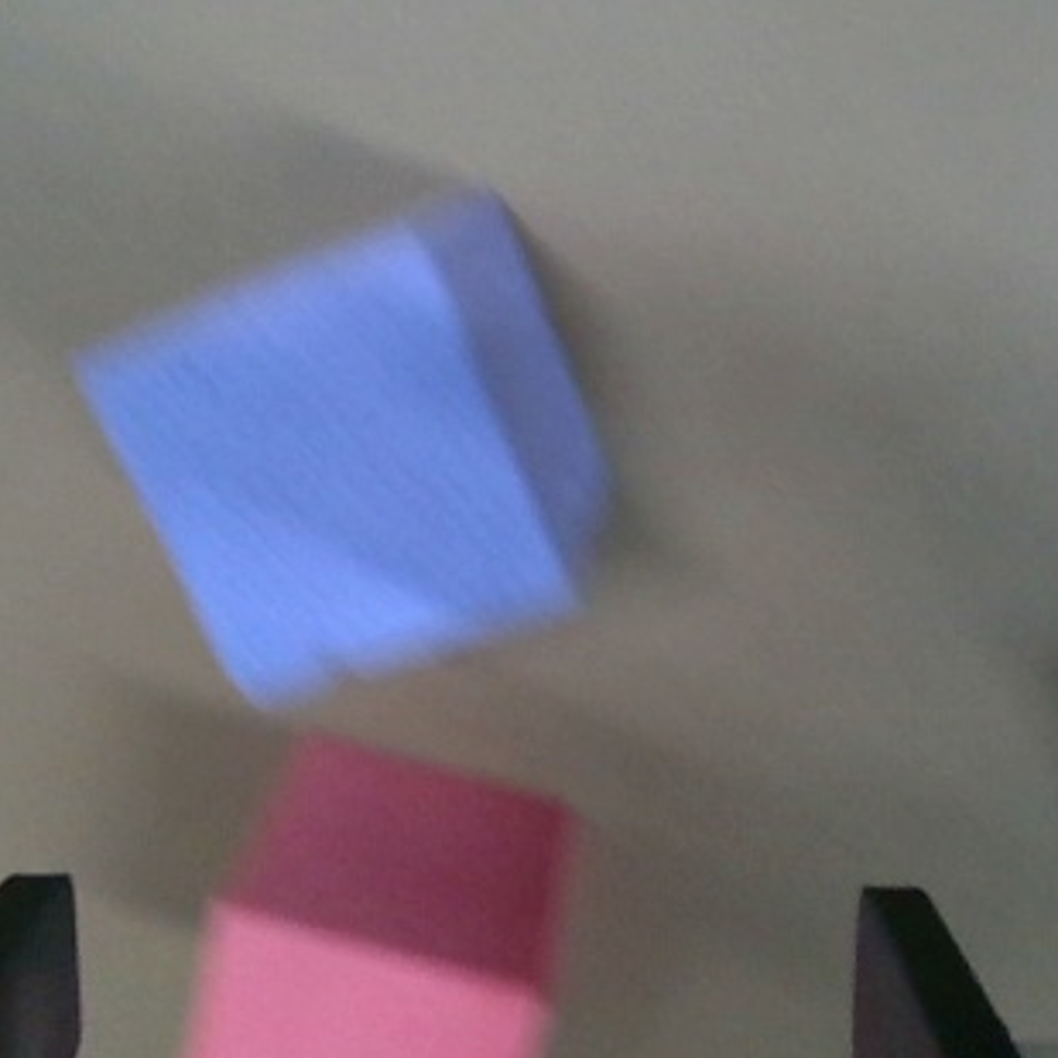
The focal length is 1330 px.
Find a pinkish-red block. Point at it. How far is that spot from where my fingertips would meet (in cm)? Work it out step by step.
Where the fingertips would meet: at (468, 951), depth ≈ 16.4 cm
Pinkish-red block: at (378, 974), depth ≈ 23.2 cm
Ahead = object depth − fingertip depth = 23.2 − 16.4 = 6.8 cm
Right of the fingertips ≈ -2.0 cm
Down from the fingertips ≈ 3.0 cm
Distance = √(ahead² + right² + down²) = √(6.8² + (-2.0)² + 3.0²) = 7.7 cm
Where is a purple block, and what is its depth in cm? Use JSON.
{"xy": [354, 443], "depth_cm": 19.9}
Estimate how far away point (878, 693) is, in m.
0.271
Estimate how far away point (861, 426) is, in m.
0.254
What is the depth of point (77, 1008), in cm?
15.3
